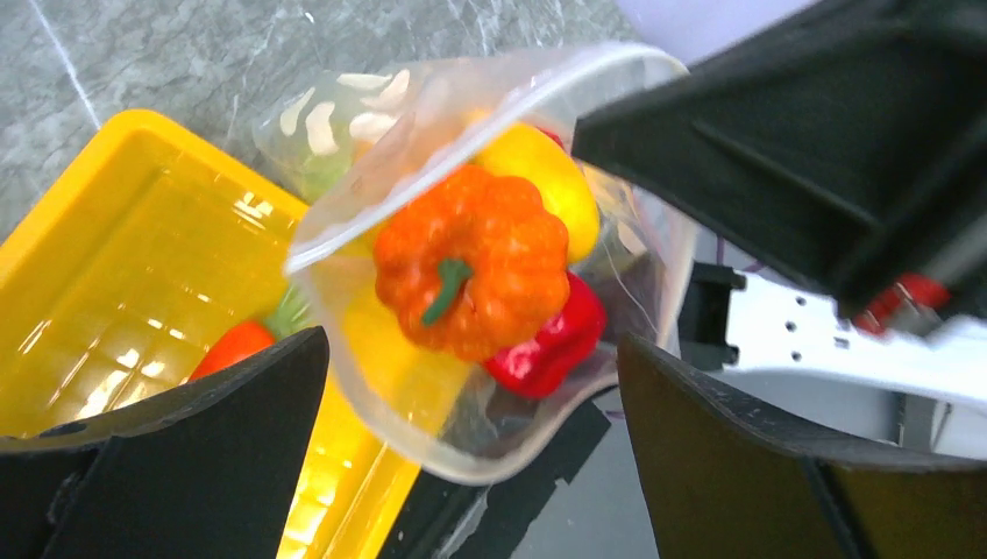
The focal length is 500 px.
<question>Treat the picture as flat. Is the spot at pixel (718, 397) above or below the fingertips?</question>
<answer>below</answer>
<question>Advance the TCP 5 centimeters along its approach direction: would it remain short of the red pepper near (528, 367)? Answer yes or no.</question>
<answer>no</answer>
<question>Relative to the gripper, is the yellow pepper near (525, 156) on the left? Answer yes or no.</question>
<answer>no</answer>
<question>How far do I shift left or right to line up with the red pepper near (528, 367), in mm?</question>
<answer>right 23</answer>
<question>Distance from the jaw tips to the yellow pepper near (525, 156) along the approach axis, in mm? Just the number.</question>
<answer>137</answer>
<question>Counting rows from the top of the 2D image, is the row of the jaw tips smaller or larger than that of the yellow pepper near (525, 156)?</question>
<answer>larger</answer>
